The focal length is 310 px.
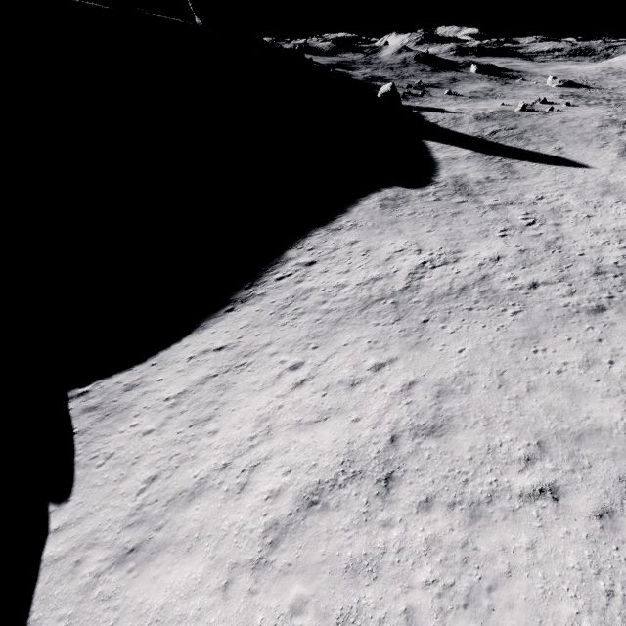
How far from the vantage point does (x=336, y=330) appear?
14930 mm

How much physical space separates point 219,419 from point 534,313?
14.1 metres

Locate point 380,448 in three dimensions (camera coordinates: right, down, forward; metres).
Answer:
(2.11, 4.26, 9.85)

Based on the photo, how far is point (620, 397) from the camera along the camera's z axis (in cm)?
1011

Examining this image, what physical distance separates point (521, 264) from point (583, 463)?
12.0 m

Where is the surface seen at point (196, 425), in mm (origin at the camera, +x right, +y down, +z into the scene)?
(-4292, 4148, 11492)

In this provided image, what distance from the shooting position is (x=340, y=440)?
10258 mm

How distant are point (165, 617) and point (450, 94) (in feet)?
323

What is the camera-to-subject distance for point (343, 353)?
1359cm

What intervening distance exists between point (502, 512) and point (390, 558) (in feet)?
10.1

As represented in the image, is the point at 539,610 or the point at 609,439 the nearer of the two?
the point at 539,610

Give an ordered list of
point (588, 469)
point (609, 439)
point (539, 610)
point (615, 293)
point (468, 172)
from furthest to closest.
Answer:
1. point (468, 172)
2. point (615, 293)
3. point (609, 439)
4. point (588, 469)
5. point (539, 610)

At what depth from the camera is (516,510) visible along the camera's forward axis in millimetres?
7934

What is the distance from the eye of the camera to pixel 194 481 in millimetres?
9805

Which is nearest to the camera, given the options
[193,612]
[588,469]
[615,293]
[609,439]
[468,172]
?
[193,612]

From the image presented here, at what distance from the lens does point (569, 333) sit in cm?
1275

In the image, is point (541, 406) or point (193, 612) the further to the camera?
point (541, 406)

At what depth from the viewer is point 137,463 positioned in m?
10.5

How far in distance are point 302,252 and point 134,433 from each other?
14.3 metres

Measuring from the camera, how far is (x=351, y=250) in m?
20.9

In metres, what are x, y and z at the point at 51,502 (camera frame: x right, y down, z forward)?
(-8.03, 5.81, 9.60)

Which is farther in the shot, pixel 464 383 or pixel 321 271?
pixel 321 271

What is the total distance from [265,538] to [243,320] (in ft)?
33.6
